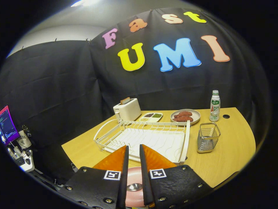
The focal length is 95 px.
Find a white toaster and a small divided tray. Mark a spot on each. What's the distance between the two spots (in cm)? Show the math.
White toaster: pixel (127, 109), depth ≈ 67.8 cm
Small divided tray: pixel (151, 117), depth ≈ 70.7 cm
Gap in the image plane ≈ 19.3 cm
Depth gap = 70.7 - 67.8 = 2.9 cm
Total distance = sqrt(gap in the image plane^2 + depth gap^2) = sqrt(19.3^2 + 2.9^2) = 19.5 cm
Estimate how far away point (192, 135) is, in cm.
37.3
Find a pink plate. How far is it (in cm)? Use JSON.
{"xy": [133, 175], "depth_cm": 22.7}
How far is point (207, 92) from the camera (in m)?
0.565
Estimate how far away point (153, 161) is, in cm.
9.1
